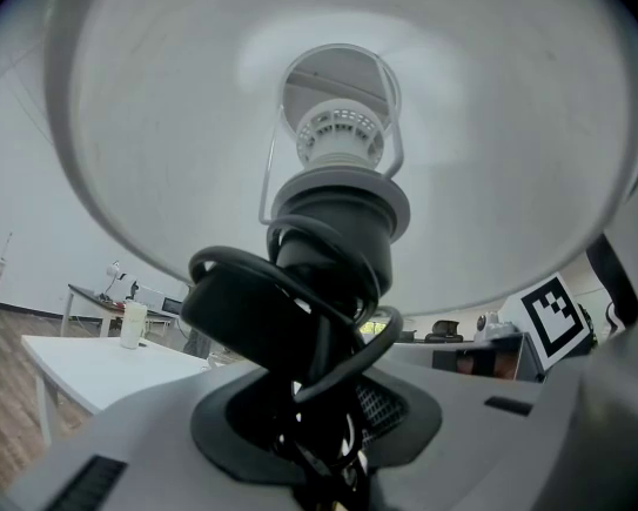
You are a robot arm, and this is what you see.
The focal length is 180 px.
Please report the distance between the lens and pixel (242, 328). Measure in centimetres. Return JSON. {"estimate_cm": 7.0}
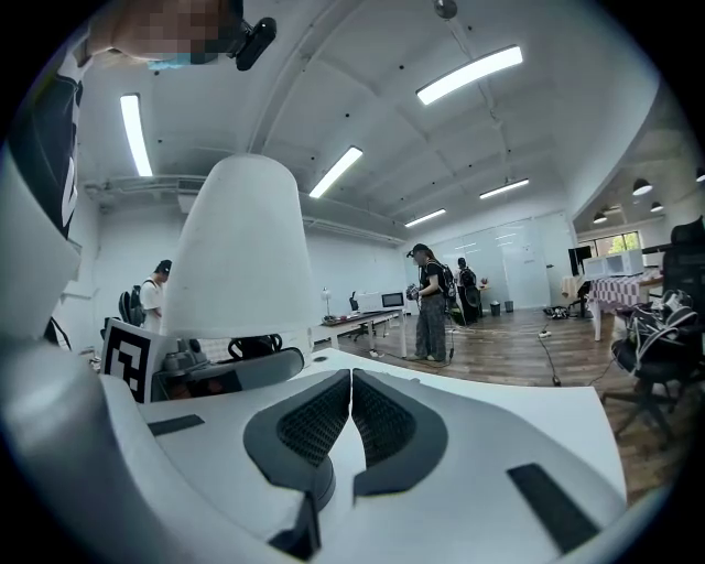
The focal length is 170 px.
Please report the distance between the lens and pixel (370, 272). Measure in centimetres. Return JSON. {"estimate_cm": 474.9}
